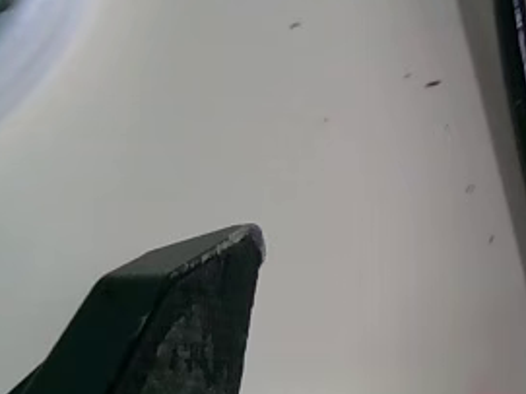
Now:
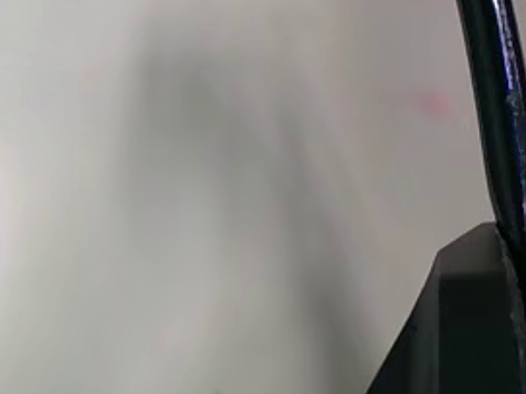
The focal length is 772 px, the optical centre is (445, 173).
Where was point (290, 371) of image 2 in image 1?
[334, 0]
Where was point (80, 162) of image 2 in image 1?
out of view
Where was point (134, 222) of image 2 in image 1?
out of view
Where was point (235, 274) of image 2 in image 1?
out of view
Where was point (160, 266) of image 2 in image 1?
out of view
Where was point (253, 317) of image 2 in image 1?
out of view
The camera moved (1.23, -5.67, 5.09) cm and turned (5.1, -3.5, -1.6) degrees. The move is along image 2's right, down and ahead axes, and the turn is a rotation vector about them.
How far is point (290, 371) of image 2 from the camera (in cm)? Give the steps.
Match in image 1: (334, 0)
Lens distortion: small
With the camera's turn undone = (334, 0) rotated by (-5.1, 3.5, 1.6) degrees = (387, 70)
Shift in y = 70 - 371 = -301 px
Pixels from centre = 70 - 173 = -103 px
Depth = (focal length * move down - pixels from centre * move ahead) / shift = (772 * (-5.67) - (-103) * 5.09) / (-301) = (-4377.24 - (-524.27)) / (-301) = -3852.97 / (-301) = 12.8 cm
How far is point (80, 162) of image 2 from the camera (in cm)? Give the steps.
Match in image 1: out of view, so can't triangulate
Estimated depth ≈ 15.1 cm
